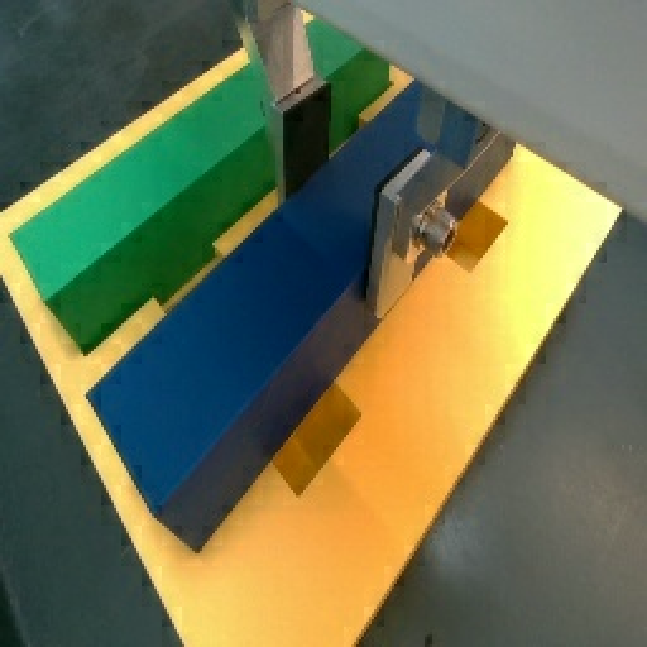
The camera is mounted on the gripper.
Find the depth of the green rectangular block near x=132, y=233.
Looking through the camera, the green rectangular block near x=132, y=233 is about 15.7 centimetres away.

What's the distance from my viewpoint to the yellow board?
As far as I can tell, the yellow board is 12.4 centimetres from the camera.

